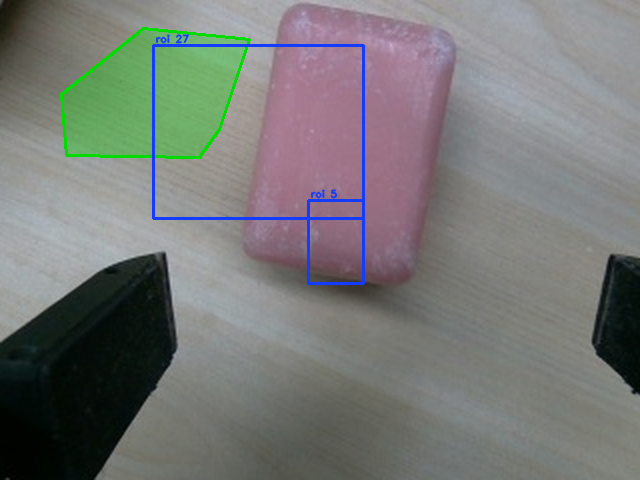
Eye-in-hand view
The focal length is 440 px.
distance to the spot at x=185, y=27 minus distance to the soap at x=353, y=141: 1.2 inches
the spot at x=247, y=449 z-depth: 6.3 inches
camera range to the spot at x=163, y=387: 6.3 inches
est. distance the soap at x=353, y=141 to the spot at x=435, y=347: 3.2 inches
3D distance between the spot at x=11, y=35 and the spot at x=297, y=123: 4.5 inches
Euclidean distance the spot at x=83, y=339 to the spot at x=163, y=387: 4.2 inches
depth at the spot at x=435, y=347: 6.1 inches
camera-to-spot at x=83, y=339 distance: 2.5 inches
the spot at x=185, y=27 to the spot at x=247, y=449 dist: 6.0 inches
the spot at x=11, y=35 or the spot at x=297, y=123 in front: the spot at x=297, y=123
